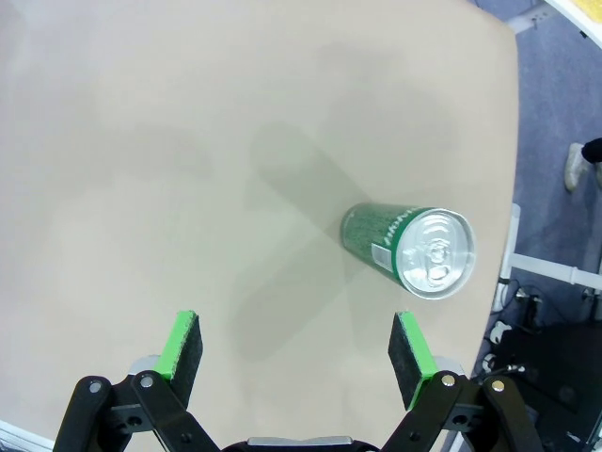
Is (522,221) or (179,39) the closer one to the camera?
(179,39)

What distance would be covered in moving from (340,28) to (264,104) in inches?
4.30

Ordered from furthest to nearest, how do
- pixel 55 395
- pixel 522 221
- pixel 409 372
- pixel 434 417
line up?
pixel 522 221 → pixel 55 395 → pixel 409 372 → pixel 434 417

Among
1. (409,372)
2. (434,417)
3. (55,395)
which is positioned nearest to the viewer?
(434,417)

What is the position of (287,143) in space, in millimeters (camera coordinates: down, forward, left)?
(-77, 292, 13)

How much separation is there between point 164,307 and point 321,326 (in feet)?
0.480

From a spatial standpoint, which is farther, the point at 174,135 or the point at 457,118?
the point at 457,118

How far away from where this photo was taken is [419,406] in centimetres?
8.1

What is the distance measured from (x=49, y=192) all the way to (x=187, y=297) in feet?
0.541

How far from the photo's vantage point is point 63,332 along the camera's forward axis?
26.7 centimetres

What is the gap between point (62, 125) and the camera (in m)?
0.250

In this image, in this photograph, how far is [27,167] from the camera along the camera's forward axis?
246 mm

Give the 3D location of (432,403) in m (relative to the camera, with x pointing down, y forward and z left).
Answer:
(0.047, 0.081, -0.036)

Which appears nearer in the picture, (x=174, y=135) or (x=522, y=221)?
(x=174, y=135)

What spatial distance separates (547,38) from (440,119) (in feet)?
6.076

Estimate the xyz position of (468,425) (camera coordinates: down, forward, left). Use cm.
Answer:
(6.0, 8.7, -5.2)

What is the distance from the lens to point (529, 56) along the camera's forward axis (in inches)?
51.32

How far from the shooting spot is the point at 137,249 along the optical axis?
27.6 cm

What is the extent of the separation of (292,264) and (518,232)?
146.9 cm

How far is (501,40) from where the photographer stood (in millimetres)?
326

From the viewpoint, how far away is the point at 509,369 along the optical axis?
1166 millimetres

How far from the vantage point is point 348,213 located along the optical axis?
30.9 cm

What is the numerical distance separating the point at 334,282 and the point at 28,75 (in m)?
0.370
